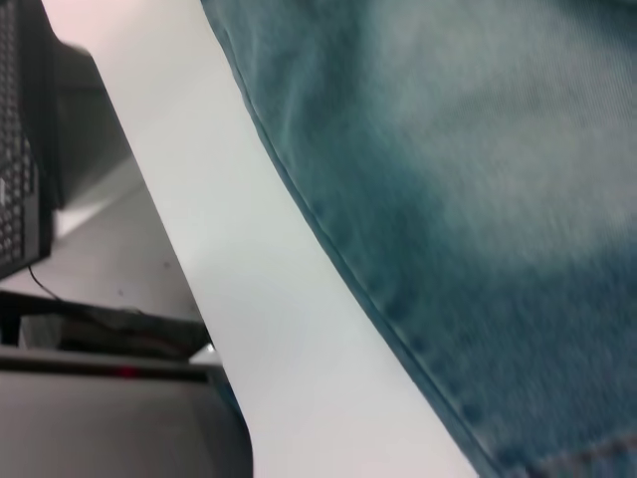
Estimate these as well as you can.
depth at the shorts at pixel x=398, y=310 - 10.3 inches
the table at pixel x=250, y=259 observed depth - 12.7 inches
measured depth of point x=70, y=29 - 18.4 inches
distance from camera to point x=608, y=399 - 8.5 inches
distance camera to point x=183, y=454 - 24.0 inches
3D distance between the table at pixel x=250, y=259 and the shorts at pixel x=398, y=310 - 3.8 inches
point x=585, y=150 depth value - 9.5 inches
